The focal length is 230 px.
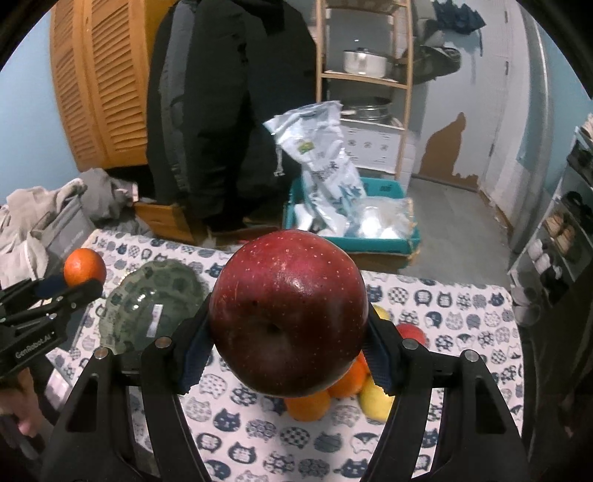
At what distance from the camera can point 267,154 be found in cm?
59.9

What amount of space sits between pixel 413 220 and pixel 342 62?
2.398 ft

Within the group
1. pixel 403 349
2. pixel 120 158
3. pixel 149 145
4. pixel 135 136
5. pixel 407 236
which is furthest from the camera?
pixel 120 158

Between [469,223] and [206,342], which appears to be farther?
[469,223]

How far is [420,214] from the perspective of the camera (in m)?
1.16

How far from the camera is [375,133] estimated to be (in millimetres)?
622

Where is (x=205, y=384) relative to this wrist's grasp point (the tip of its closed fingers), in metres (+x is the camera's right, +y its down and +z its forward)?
(-0.121, 0.177, 0.145)

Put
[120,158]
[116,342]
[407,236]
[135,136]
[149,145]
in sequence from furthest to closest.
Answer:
[120,158] > [135,136] > [149,145] > [407,236] > [116,342]

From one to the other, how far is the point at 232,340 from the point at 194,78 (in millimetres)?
603

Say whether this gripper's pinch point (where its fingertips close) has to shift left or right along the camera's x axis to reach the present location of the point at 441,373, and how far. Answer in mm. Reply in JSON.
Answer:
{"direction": "right", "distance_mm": 54}

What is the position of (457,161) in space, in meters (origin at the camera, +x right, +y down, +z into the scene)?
(1.261, -0.577, 1.270)

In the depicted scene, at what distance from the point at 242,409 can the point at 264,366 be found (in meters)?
0.27

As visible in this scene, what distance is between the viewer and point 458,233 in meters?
1.04

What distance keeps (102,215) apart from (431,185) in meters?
1.96

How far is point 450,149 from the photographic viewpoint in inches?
48.49

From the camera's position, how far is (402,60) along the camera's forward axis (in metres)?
0.53

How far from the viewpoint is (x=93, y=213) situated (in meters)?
0.68

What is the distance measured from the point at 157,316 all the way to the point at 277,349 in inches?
16.17

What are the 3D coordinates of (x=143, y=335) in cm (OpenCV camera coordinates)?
(-27.6, 18.4, 35.1)

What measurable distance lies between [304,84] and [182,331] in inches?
28.87

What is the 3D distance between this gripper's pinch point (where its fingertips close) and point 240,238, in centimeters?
80.8

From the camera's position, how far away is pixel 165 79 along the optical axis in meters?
0.45

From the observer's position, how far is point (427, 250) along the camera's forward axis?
972 millimetres

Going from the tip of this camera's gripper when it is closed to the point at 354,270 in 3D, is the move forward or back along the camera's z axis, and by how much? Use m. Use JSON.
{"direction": "back", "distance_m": 0.041}

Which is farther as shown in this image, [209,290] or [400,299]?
[209,290]

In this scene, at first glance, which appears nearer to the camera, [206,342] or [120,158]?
[206,342]

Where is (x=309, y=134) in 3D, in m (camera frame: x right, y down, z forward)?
(0.055, -0.259, 0.517)
